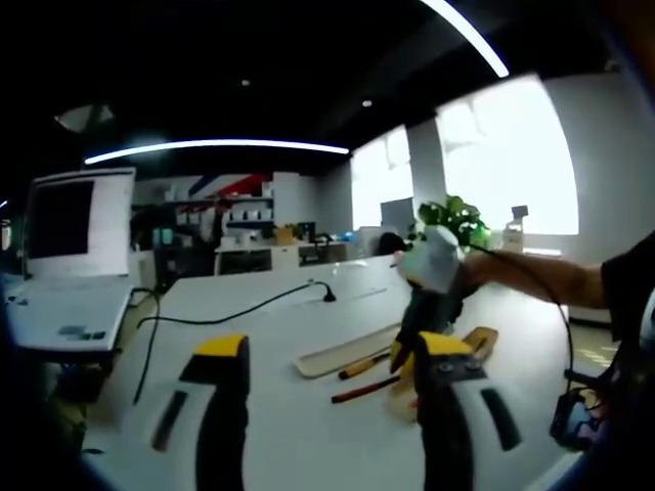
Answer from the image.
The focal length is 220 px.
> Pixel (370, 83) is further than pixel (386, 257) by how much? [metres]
0.80 metres
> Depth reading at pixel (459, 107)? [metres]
2.09 metres
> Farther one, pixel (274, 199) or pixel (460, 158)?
pixel (274, 199)
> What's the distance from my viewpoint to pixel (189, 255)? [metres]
4.09 metres
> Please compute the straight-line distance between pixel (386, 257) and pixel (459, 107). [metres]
2.44 metres
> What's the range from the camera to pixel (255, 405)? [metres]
0.19 metres
